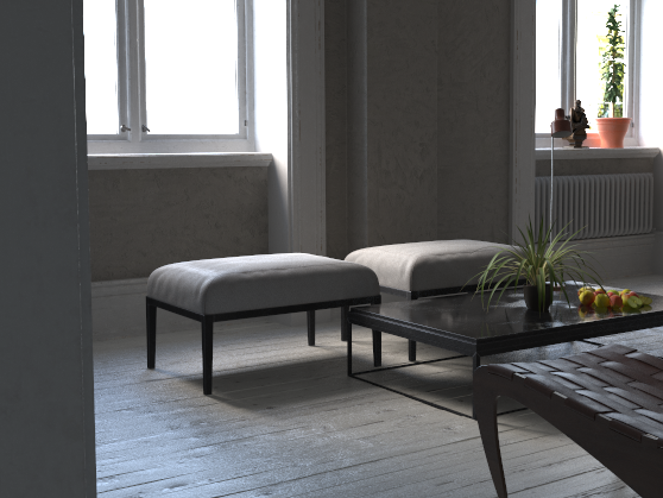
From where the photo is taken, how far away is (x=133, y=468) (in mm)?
3306

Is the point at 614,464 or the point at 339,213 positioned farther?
the point at 339,213

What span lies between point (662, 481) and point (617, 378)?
0.52 m

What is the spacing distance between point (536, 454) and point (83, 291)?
2127 millimetres

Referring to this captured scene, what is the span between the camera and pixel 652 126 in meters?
7.30

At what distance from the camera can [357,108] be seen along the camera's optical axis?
559cm

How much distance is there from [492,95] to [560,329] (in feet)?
8.49

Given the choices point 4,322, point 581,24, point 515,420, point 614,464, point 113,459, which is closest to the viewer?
point 4,322

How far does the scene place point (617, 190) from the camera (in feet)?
23.0

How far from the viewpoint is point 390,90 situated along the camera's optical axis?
18.3ft

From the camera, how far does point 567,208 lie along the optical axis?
6767mm

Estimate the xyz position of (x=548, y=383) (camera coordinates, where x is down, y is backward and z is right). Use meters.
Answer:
(0.36, -2.77, 0.58)

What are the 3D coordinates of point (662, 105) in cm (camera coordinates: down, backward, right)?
(-101, -721, 233)

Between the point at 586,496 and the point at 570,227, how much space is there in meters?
4.03

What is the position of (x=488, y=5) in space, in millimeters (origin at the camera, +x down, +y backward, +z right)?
(-1440, -6128, 929)

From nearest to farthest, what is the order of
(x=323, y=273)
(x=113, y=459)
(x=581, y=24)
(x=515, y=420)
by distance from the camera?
(x=113, y=459)
(x=515, y=420)
(x=323, y=273)
(x=581, y=24)

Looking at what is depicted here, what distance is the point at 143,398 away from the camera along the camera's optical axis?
4150 mm

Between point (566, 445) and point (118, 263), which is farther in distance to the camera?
point (118, 263)

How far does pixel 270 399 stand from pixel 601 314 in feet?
4.45

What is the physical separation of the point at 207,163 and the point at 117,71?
0.64m

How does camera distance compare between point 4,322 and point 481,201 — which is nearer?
point 4,322

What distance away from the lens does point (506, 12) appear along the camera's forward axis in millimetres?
6203

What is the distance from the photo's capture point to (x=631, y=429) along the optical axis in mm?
2480
